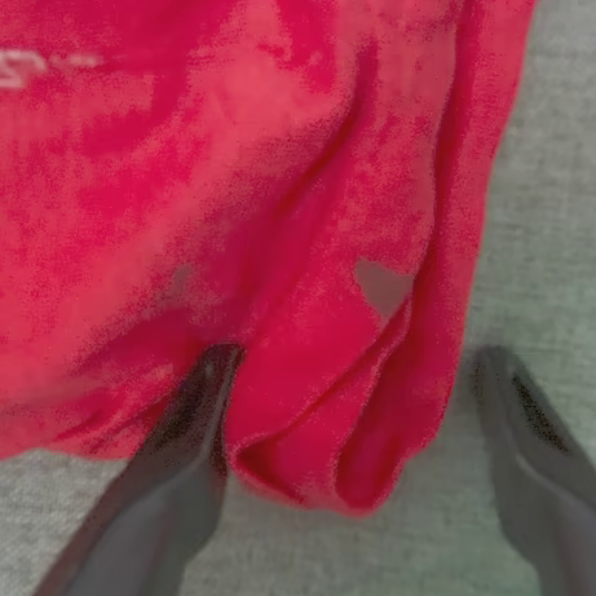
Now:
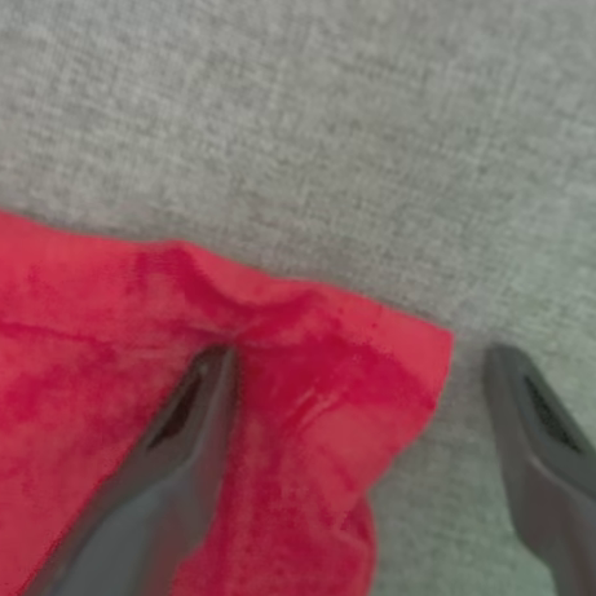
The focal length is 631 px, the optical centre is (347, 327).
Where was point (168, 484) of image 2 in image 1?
on the gripper
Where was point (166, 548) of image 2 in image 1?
on the gripper
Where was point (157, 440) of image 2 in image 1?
on the gripper
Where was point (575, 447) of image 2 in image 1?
on the gripper
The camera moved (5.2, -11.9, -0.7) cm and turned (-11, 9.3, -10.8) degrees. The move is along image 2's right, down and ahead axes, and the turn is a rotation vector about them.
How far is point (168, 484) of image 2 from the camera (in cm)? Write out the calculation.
Match in image 1: it moves with the camera, so can't triangulate
Depth by eye ≈ 7.5 cm
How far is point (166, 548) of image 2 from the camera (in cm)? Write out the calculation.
Match in image 1: it moves with the camera, so can't triangulate
Depth by eye ≈ 7.4 cm
